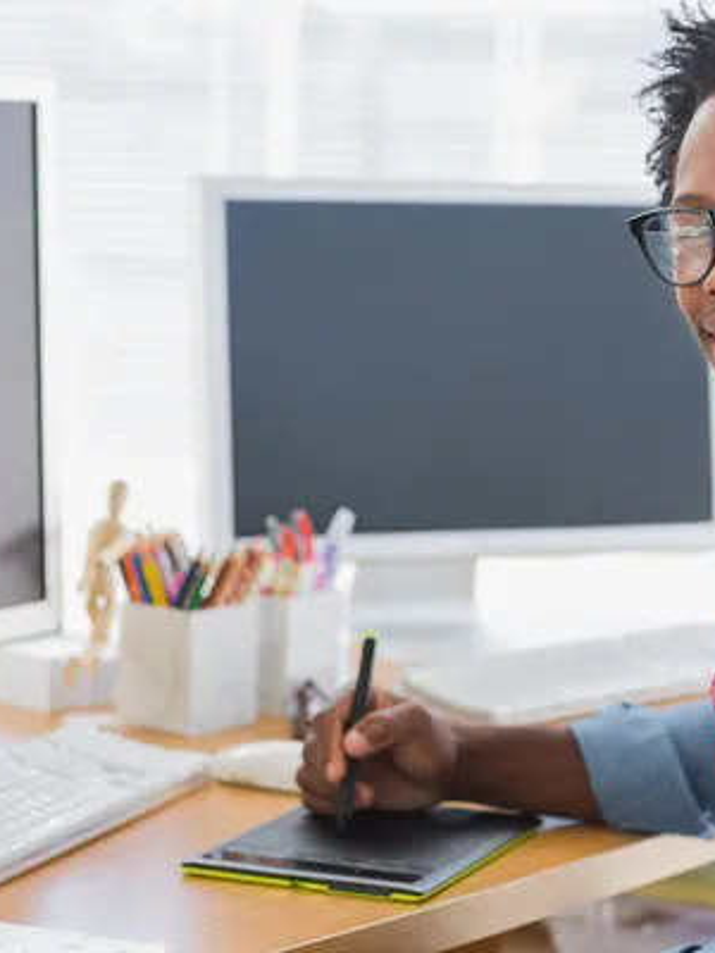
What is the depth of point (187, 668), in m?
2.647
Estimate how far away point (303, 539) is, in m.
2.799
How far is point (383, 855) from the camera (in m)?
2.295
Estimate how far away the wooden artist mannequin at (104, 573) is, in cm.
280.3
